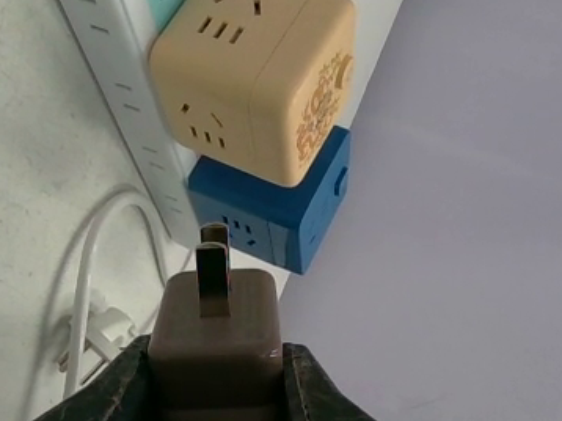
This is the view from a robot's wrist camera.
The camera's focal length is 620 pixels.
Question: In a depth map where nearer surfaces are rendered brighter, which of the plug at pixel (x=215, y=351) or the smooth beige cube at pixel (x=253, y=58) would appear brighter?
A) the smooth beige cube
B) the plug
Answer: B

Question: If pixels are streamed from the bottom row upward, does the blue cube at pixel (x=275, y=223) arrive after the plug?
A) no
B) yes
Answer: B

